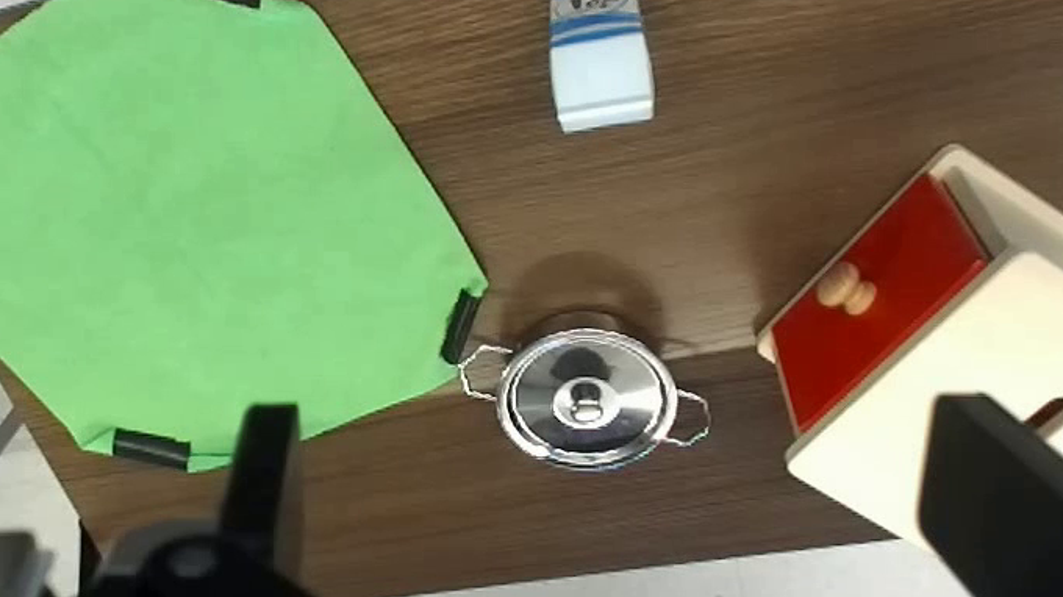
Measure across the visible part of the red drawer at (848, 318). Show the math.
Physical size ≈ 11.8 cm
Edge pixels: (784, 380), (959, 213)
Size in the image = √((959 − 784)² + (380 − 213)²) = 242 px
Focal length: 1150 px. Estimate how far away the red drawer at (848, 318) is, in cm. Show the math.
Distance from the camera = focal length × physical size / size in the image = 1150 × 11.8 / 242 = 56.1 cm
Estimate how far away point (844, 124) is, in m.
0.568
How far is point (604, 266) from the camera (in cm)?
63.2
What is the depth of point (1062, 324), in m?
0.487
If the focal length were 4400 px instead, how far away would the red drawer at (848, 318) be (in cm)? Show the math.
Distance from the camera = focal length × physical size / size in the image = 4400 × 11.8 / 242 = 214.5 cm
